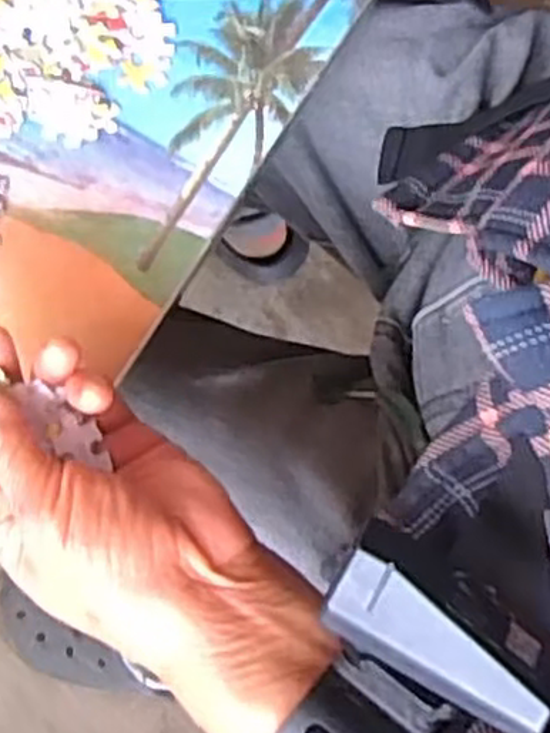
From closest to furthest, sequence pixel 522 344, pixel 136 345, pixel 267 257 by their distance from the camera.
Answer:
pixel 522 344, pixel 136 345, pixel 267 257

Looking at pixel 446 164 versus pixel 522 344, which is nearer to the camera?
pixel 522 344

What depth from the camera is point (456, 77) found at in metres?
0.476

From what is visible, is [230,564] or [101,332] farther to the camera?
[101,332]

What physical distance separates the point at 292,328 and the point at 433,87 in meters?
0.457

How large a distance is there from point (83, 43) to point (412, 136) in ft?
0.574

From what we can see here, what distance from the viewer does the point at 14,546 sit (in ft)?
1.100

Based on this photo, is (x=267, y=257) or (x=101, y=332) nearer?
(x=101, y=332)

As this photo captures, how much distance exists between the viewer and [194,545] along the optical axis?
1.046 feet

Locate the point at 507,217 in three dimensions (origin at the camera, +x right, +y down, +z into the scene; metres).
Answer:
(0.077, -0.050, 0.324)

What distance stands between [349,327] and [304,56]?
470 mm

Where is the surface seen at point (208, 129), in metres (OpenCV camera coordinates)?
(-0.031, -0.113, 0.439)

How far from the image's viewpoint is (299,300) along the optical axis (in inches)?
36.78

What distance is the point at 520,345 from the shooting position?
0.296 meters

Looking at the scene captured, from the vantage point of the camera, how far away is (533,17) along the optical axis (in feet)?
1.612

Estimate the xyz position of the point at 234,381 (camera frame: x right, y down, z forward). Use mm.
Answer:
(-20, 6, 452)

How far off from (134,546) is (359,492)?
5.40 inches

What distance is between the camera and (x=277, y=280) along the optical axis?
943mm

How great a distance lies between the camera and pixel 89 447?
35.1 centimetres

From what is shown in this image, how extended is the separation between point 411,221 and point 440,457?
0.106m

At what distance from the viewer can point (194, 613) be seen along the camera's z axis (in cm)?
31.0

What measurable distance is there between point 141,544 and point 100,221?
0.169m

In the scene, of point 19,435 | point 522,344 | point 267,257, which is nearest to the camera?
point 522,344
